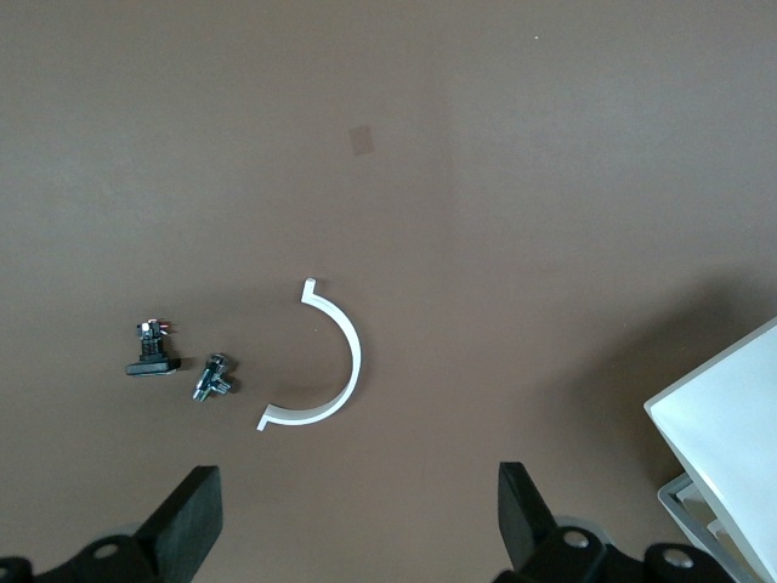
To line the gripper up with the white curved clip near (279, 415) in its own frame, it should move 127 mm left and 118 mm down.
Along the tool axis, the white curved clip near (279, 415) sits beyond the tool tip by 399 mm.
